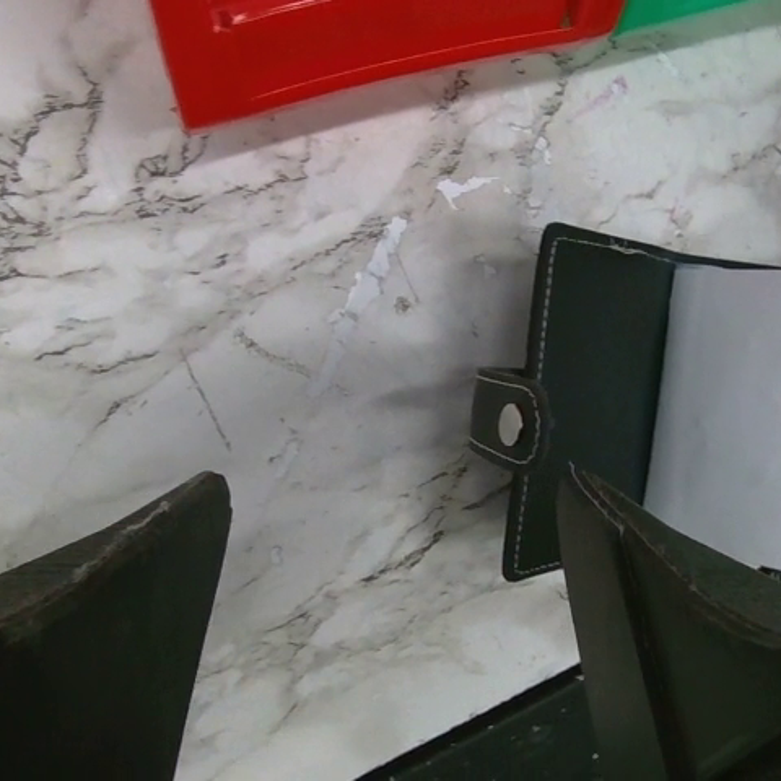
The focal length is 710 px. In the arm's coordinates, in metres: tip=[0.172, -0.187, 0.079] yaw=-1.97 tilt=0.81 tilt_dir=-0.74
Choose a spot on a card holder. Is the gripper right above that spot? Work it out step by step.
Card holder: at (597, 427)
Where the gripper would land: (327, 434)
Gap right in the image ≈ 0.081 m
Gap up in the image ≈ 0.002 m
Image right, in the arm's axes = (cos(yaw), sin(yaw)) = (cos(-1.97), sin(-1.97)) = (-0.389, -0.921)
Image up, in the arm's axes = (-sin(yaw), cos(yaw)) = (0.921, -0.389)
Move = gap right × image right + gap up × image up = 0.081 × (-0.389, -0.921) + 0.002 × (0.921, -0.389) = (-0.030, -0.075) m
New position = tip + move = (0.172, -0.187) + (-0.030, -0.075) = (0.142, -0.262) m
Length of the move = √((-0.030)² + (-0.075)²) = 0.081 m
Lined up (within 0.02 m)? 0.081 ≥ 0.02, so no
